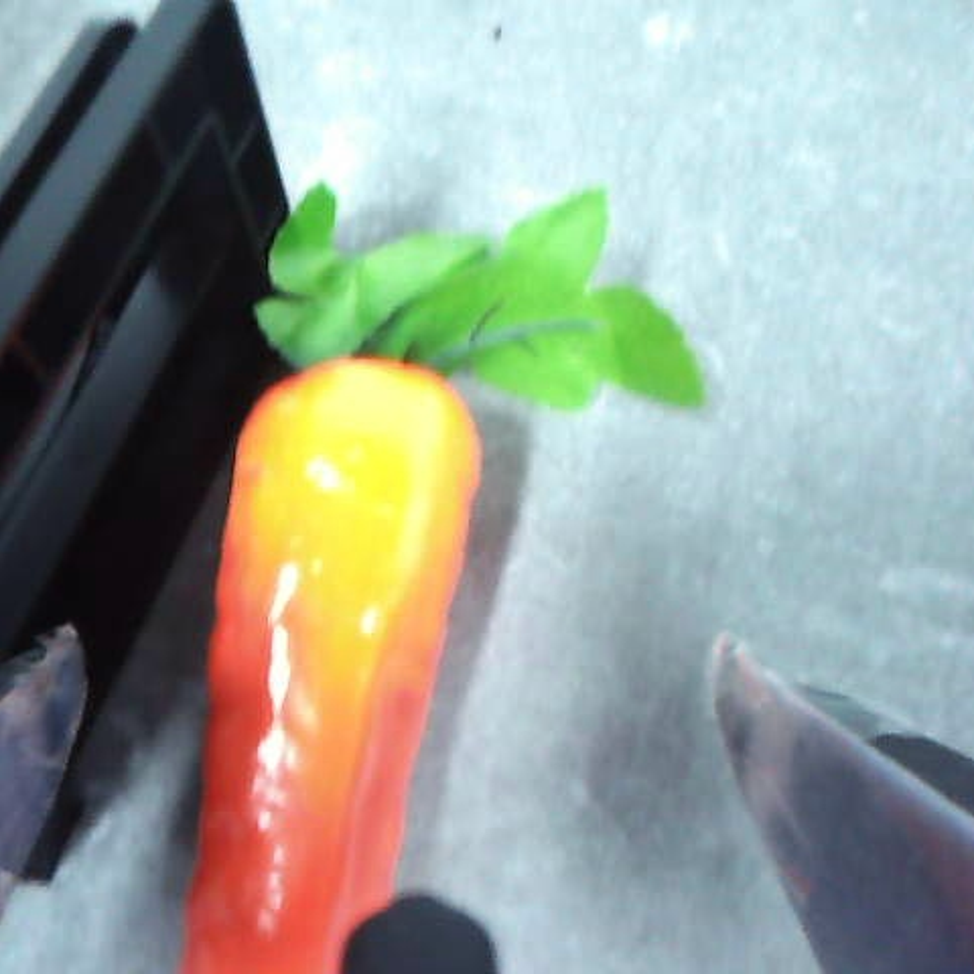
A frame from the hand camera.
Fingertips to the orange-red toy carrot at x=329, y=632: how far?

around 0.5 in

